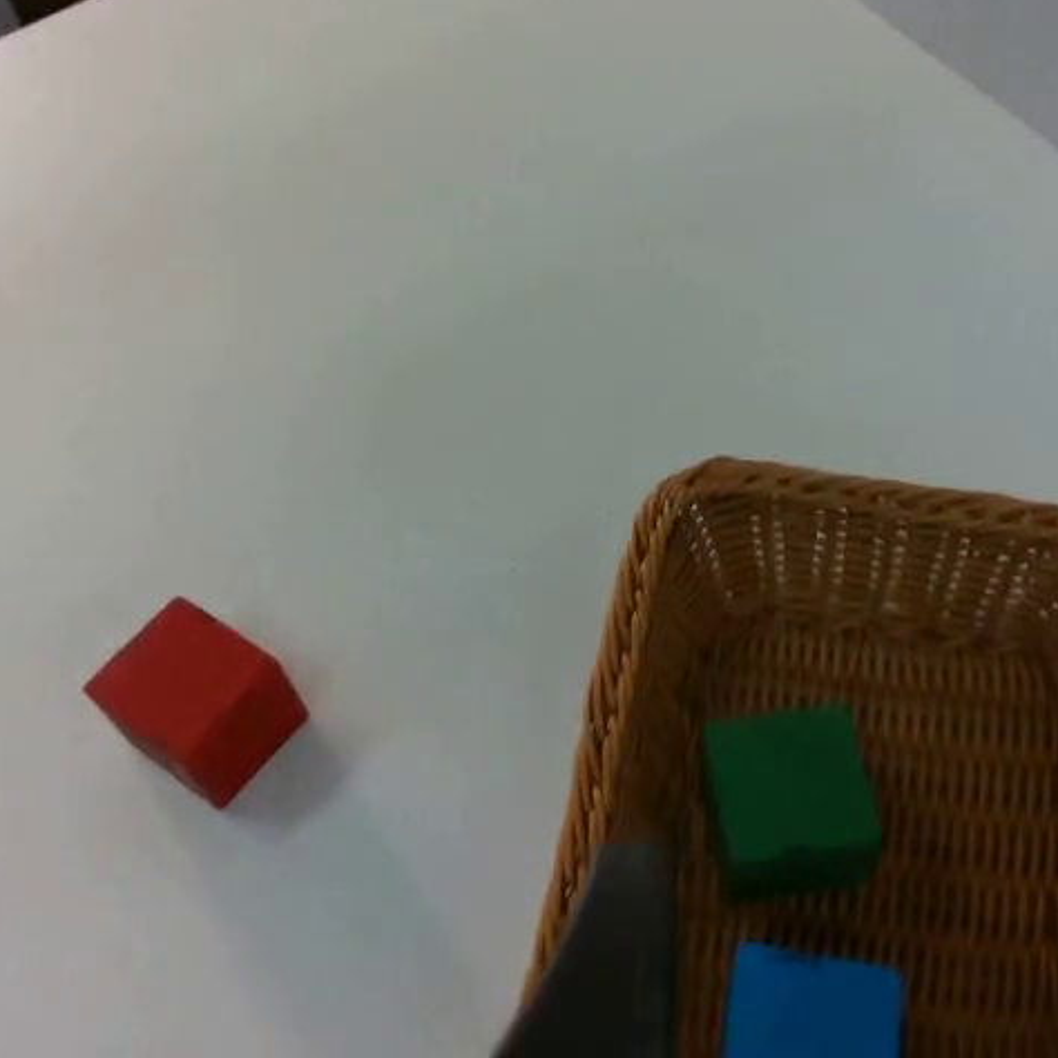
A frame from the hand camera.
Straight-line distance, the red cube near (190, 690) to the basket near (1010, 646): 30.2 cm.
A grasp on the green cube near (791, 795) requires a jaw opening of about 5.0 cm.
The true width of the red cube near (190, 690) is 6.6 cm.
